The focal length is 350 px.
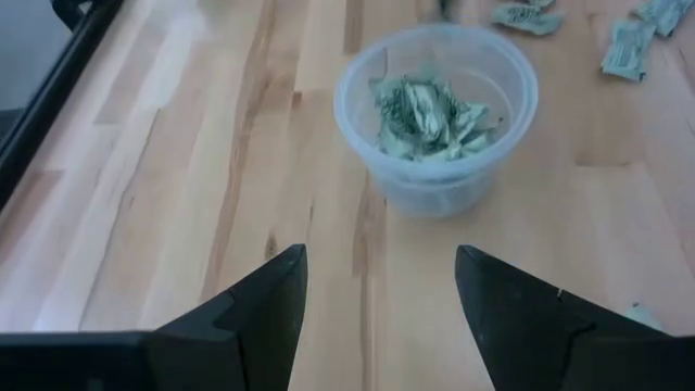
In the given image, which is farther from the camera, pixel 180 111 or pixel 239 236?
pixel 180 111

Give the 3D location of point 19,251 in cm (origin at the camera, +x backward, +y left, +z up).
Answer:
(-29.7, 28.3, -4.4)

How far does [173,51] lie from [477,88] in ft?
1.141

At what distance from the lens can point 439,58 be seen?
22.1cm

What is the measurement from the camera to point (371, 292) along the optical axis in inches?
8.93

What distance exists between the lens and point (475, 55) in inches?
8.19

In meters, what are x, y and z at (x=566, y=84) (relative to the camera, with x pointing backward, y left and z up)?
(-0.276, -0.171, 0.091)

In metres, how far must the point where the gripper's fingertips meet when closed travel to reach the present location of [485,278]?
0.033

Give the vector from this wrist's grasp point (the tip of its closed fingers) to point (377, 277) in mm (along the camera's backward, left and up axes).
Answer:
(-121, -7, -32)

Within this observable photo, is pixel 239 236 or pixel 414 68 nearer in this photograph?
pixel 414 68

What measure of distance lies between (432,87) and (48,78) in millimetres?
425

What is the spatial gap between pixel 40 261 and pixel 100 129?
0.139 meters

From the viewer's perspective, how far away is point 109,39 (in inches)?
17.08

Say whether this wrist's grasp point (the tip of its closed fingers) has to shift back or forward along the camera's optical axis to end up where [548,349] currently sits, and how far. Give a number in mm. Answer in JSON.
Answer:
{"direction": "back", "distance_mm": 46}

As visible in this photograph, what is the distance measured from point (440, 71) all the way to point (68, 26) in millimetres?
511

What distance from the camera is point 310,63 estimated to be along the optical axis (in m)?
0.343

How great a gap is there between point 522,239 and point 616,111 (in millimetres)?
128

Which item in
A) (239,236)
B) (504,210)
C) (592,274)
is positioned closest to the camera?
(592,274)

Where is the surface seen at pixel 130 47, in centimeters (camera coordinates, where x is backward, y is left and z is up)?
(-41.6, 26.2, 18.2)

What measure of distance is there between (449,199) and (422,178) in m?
0.049

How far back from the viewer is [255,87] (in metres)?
0.342

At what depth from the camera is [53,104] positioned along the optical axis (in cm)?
37.8

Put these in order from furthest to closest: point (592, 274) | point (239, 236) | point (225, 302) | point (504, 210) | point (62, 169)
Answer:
point (62, 169)
point (239, 236)
point (504, 210)
point (592, 274)
point (225, 302)

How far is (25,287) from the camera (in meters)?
0.278

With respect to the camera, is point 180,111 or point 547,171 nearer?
point 547,171

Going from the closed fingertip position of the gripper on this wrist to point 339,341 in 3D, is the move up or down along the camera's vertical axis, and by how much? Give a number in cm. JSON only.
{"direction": "down", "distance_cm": 6.8}

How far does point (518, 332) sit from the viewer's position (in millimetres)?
73
